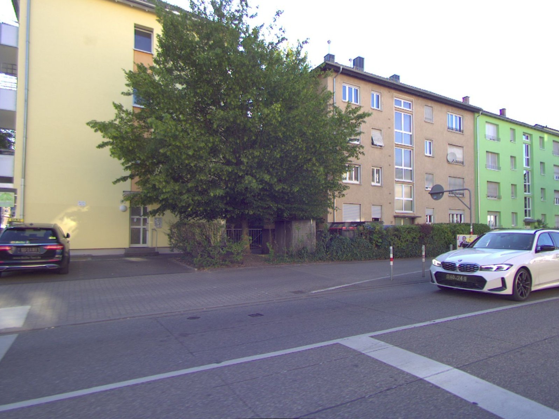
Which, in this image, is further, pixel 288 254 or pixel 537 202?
pixel 537 202

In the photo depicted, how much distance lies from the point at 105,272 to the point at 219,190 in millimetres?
4008

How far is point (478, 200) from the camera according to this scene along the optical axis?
1256 inches

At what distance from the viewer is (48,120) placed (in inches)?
600

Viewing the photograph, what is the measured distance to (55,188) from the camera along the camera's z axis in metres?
15.3

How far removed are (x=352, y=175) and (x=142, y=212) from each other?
15.7 meters

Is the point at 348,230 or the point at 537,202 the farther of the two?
the point at 537,202

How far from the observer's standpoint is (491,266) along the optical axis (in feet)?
23.7

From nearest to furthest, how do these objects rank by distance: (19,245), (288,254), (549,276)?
1. (549,276)
2. (19,245)
3. (288,254)

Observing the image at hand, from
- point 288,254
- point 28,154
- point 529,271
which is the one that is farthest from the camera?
point 28,154

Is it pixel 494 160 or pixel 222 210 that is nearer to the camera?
pixel 222 210

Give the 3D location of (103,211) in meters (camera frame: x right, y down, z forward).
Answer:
(-8.35, 0.08, 16.21)

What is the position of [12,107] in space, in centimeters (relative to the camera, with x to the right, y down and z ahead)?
(-1167, -430, 1499)

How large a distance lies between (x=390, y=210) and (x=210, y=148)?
60.5ft

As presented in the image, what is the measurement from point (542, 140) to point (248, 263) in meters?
41.5

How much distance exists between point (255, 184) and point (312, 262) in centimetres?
372

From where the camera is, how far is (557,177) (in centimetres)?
4040

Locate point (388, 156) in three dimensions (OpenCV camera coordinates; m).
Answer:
(8.26, -3.87, 26.26)

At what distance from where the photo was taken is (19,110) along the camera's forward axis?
48.3 feet

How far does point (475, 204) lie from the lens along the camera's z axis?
31554 millimetres

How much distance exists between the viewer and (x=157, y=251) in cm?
1664

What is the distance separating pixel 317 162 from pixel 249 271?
16.1 feet

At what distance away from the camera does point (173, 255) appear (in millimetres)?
14091
